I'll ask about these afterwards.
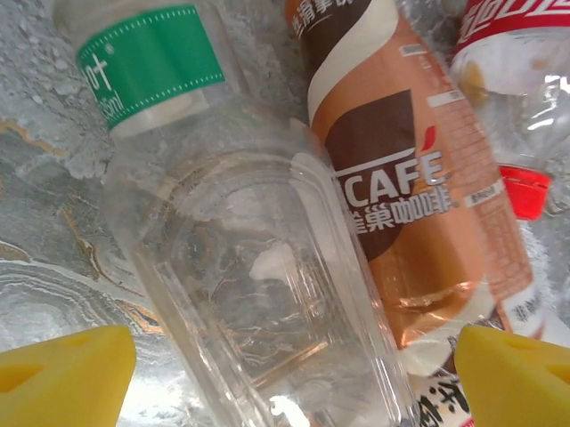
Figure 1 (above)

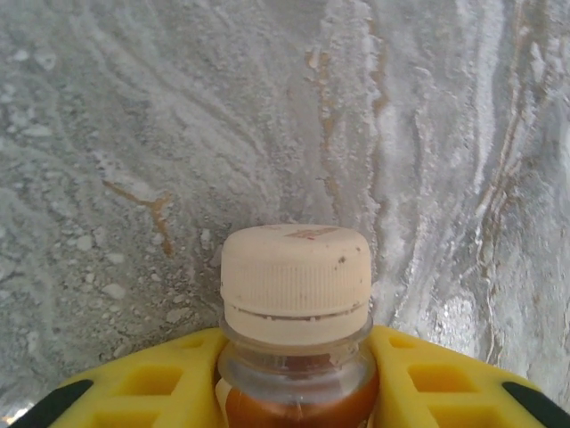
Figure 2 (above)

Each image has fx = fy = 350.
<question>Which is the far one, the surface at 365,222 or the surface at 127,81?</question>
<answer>the surface at 365,222</answer>
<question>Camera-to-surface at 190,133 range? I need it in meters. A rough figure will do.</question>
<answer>around 0.08 meters</answer>
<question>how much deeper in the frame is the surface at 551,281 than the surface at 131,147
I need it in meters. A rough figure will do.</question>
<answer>around 0.12 meters</answer>
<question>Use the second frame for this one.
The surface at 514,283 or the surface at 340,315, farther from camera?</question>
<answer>the surface at 514,283</answer>
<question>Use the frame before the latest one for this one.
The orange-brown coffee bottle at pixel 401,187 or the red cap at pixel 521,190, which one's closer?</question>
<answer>the orange-brown coffee bottle</answer>
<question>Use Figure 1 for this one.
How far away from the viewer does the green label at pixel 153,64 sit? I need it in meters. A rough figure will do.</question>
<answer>around 0.08 meters</answer>
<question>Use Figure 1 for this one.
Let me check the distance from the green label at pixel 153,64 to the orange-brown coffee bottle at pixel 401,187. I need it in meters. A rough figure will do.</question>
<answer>around 0.07 meters</answer>
